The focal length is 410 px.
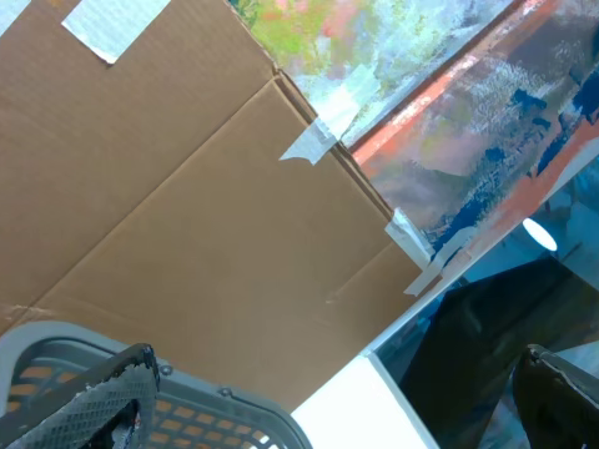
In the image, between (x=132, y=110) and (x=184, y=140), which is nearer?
(x=132, y=110)

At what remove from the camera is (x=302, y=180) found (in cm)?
56.2

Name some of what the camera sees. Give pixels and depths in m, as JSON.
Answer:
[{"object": "grey basket", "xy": [219, 418], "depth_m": 0.536}]

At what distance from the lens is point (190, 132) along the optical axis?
46.3 cm

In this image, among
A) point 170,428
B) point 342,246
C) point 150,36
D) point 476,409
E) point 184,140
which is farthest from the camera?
point 476,409

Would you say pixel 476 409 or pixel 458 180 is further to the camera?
pixel 476 409

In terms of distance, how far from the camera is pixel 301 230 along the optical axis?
613 millimetres

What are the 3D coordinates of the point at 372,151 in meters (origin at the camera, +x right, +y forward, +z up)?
(0.108, 0.588, 0.107)

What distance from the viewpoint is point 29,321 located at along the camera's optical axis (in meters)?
0.52

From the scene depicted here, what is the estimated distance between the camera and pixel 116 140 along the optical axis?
0.44m

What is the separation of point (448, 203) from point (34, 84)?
0.62 m

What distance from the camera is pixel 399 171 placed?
63.1 centimetres

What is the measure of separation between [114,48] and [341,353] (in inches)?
27.36

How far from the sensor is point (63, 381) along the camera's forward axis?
415 millimetres

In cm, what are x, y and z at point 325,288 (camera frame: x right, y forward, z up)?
(4.7, 71.5, -11.3)

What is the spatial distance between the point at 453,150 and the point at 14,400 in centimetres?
64.6

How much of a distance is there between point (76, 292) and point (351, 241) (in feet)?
1.30

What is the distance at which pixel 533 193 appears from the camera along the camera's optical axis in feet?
2.67
